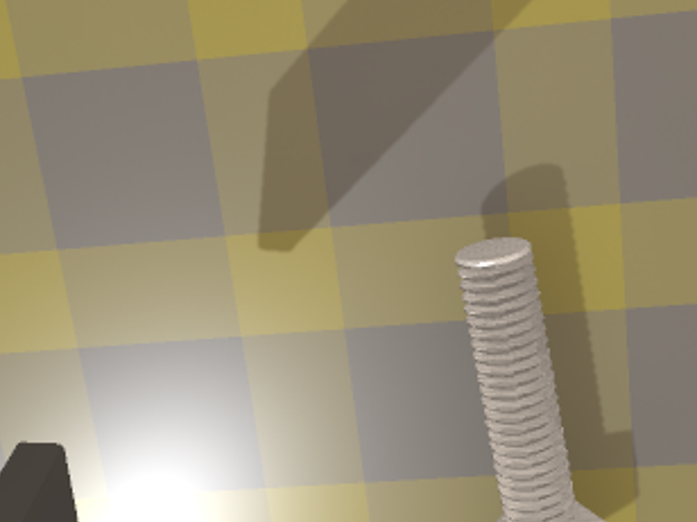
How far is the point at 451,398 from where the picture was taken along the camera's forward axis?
15.6 cm

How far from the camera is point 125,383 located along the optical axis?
16.4 centimetres

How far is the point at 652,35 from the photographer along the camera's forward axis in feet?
0.441

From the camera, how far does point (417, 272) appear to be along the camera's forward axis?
0.151m

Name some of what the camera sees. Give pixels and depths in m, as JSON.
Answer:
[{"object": "bolt", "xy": [526, 439], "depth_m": 0.140}]

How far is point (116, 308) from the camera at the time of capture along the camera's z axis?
16.0cm

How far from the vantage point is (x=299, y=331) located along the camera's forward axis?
0.157 meters

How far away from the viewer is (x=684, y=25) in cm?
13.3
